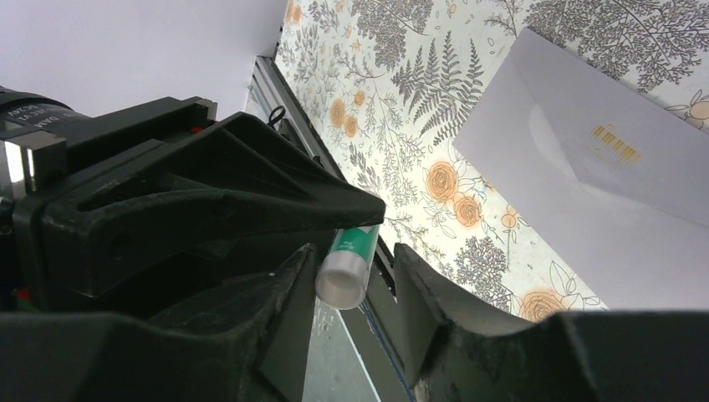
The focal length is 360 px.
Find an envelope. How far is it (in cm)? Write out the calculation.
Location: (589, 158)
Opposite edges: (561, 257), (653, 103)
Size in pixels = √((653 - 561)² + (257 - 103)²) = 179 px
Actual size ≈ 11.3 cm
Depth = focal length × actual size / size in pixels = 360 × 11.3 / 179 = 22.7 cm
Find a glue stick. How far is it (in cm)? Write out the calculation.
Location: (343, 275)
Opposite edges: (324, 259), (370, 269)
Size in pixels = √((370 - 324)² + (269 - 259)²) = 47 px
Actual size ≈ 1.8 cm
Depth = focal length × actual size / size in pixels = 360 × 1.8 / 47 = 13.8 cm
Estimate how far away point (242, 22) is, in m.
0.701
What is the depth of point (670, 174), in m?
0.205
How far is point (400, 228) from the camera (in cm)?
40.8
